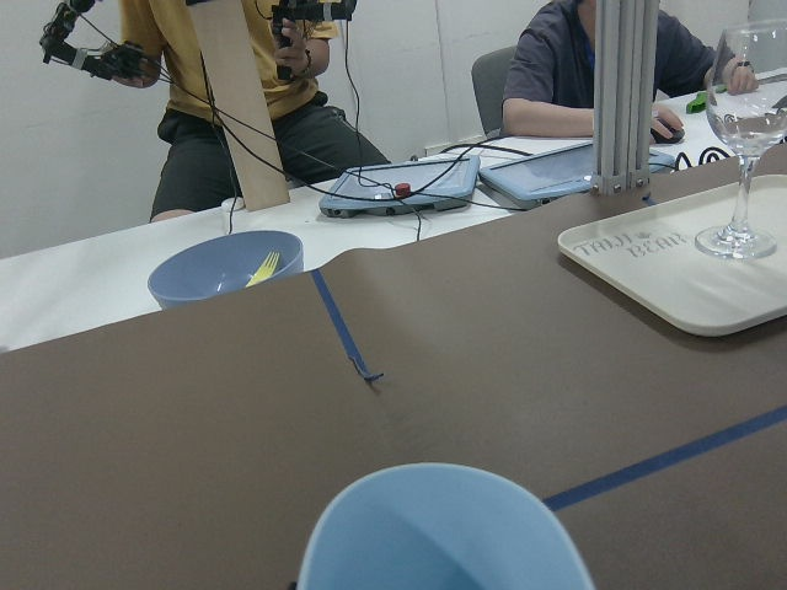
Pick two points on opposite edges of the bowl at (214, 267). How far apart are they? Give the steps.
Real size ≈ 19.7 cm
Edge pixels: (149, 286), (302, 242)
Apparent size = √((302 − 149)² + (286 − 242)²) = 159 px
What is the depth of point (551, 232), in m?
0.64
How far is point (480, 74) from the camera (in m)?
1.83
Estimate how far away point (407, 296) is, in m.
0.57
